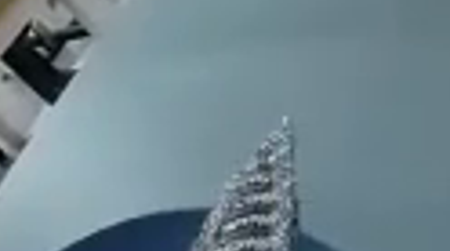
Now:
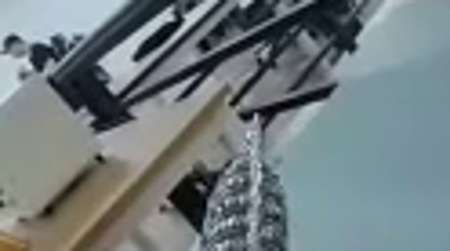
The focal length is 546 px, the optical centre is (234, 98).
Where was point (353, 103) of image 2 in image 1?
out of view
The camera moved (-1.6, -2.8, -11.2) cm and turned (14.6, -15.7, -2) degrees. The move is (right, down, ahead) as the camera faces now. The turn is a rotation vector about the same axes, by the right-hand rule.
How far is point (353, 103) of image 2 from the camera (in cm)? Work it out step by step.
Same point in image 1: out of view, so can't triangulate
Depth ≈ 59.5 cm
